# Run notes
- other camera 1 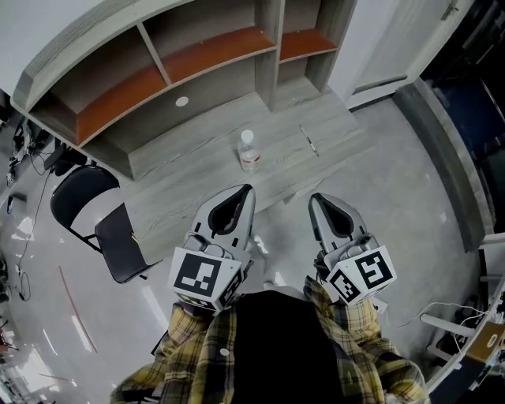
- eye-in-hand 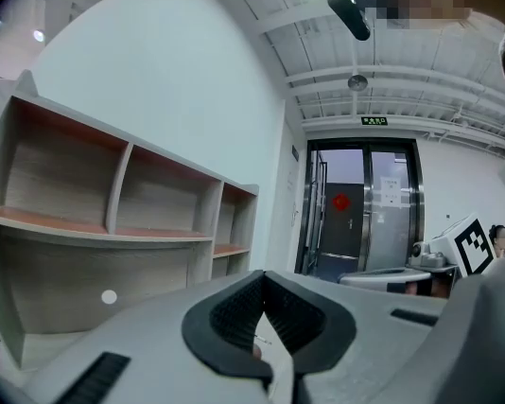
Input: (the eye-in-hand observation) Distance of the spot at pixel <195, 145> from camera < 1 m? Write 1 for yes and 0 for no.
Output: 1
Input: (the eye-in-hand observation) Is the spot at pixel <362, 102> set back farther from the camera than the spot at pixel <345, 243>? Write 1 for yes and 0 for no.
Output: 0
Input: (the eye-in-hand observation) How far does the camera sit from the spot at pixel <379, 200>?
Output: 1.73 m
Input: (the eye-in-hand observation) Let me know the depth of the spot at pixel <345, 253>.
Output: 2.07 m
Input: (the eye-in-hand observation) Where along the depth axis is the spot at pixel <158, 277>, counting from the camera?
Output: 0.43 m
